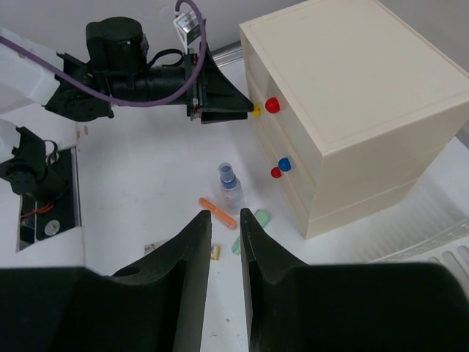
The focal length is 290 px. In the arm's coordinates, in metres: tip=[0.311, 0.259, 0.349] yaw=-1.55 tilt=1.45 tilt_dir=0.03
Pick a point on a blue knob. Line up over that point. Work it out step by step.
Blue knob: at (284, 164)
Going straight down, the gripper lands at: (257, 311)
Error right in the image ≈ 0.051 m
Error up in the image ≈ 0.163 m
Image right, in the arm's axes = (cos(yaw), sin(yaw)) = (cos(-1.55), sin(-1.55)) = (0.021, -1.000)
Image up, in the arm's axes = (-sin(yaw), cos(yaw)) = (1.000, 0.021)
Move = error right × image right + error up × image up = 0.051 × (0.021, -1.000) + 0.163 × (1.000, 0.021) = (0.164, -0.048) m
New position = tip + move = (0.311, 0.259) + (0.164, -0.048) = (0.475, 0.211) m
Length of the move = √(0.164² + (-0.048)²) = 0.171 m
Already lined up (within 0.02 m)? 0.171 ≥ 0.02, so no
